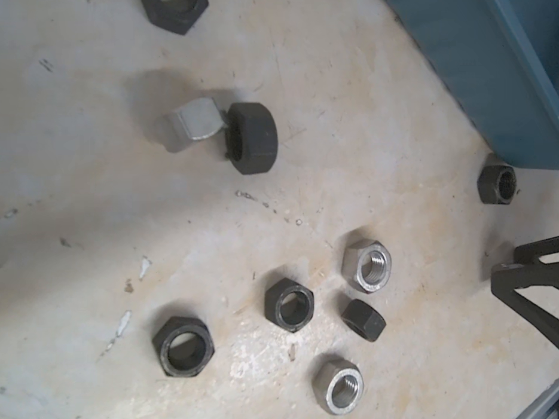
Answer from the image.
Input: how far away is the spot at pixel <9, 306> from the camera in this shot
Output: Looking through the camera, the spot at pixel <9, 306> is about 0.146 m away.
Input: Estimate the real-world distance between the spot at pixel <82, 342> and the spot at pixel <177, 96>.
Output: The estimated distance from the spot at pixel <177, 96> to the spot at pixel <82, 342> is 0.093 m.
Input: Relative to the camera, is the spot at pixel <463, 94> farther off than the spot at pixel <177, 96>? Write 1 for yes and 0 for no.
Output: 1
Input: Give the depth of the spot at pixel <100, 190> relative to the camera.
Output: In camera coordinates, the spot at pixel <100, 190> has a depth of 0.156 m.
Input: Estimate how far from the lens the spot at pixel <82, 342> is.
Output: The photo places the spot at pixel <82, 342> at a depth of 0.155 m.
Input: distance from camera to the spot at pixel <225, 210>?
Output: In this image, the depth of the spot at pixel <225, 210> is roughly 0.176 m.
